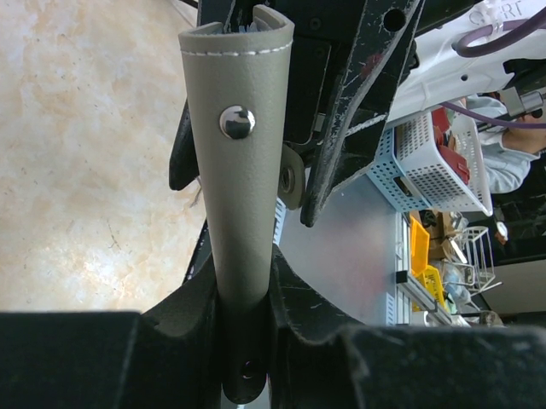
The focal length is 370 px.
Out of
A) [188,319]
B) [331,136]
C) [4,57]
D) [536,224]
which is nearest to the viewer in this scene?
[188,319]

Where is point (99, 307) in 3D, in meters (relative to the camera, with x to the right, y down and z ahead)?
(-0.163, 0.096, 0.334)

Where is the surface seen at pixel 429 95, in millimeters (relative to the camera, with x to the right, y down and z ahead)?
(175, -123, 426)

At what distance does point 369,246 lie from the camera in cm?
80.3

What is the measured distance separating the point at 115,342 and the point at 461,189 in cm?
87.6

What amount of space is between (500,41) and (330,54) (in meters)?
0.204

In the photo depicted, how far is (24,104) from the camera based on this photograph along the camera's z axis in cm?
32.9

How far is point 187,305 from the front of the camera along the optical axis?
0.084m

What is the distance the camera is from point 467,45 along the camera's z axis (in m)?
0.313

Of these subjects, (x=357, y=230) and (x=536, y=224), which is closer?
(x=357, y=230)

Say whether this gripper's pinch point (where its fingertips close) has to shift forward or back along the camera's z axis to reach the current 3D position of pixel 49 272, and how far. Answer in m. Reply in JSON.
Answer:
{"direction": "forward", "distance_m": 0.159}

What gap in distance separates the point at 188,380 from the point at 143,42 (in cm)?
49.5

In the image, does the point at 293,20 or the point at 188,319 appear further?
the point at 293,20

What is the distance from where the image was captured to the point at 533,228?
4947mm

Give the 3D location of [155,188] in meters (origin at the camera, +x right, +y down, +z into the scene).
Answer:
(-0.137, -0.018, 0.420)

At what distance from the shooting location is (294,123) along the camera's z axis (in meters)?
0.185

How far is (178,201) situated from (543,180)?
639.3cm

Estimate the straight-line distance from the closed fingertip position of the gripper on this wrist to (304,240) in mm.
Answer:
473

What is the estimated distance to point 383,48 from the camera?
0.451 ft

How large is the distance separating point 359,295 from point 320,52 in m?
0.609

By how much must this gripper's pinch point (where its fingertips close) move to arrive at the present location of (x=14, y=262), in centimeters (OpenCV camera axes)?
(-20.4, 2.9, 14.0)

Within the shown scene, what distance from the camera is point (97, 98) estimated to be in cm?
39.2

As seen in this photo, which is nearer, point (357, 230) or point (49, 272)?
point (49, 272)

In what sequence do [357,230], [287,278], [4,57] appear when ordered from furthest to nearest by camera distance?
[357,230], [4,57], [287,278]

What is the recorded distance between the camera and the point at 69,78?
37.1 cm

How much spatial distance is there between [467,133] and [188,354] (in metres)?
1.085

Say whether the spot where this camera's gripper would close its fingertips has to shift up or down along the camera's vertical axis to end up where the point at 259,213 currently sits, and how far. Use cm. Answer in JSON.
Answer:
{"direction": "up", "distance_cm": 1.7}
